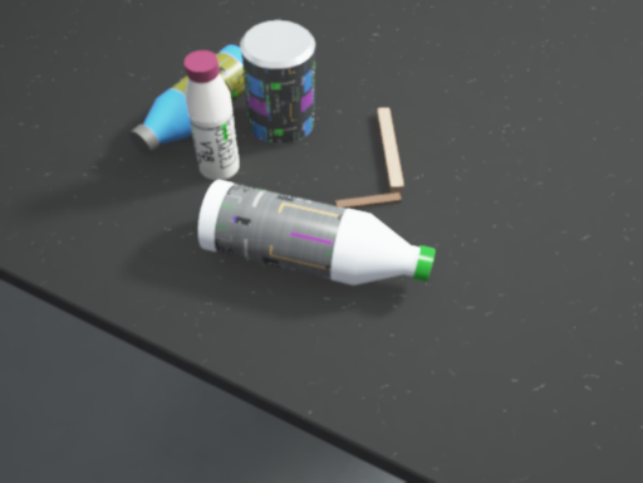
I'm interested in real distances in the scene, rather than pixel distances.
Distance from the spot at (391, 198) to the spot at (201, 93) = 8.4 inches
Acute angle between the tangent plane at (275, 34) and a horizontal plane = 0°
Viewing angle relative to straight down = 36°
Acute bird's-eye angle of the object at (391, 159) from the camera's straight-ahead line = 5°
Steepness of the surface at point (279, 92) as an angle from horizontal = 90°
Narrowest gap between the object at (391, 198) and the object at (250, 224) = 1.4 inches
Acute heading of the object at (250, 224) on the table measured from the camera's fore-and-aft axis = 75°
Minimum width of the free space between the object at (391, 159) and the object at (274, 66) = 2.9 inches
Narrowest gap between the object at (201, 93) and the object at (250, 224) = 1.7 inches
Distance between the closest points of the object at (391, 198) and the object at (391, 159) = 0.2 inches
